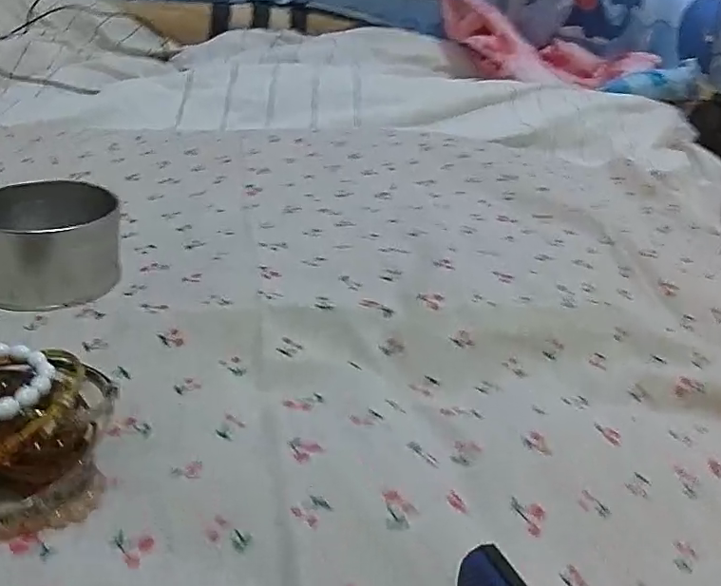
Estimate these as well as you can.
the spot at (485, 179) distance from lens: 0.559 metres
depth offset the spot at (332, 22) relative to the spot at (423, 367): 0.783 metres
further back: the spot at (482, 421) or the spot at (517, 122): The spot at (517, 122)
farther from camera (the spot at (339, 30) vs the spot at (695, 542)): The spot at (339, 30)
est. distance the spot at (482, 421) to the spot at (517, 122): 0.610 metres
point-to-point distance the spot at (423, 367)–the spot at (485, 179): 0.308 metres
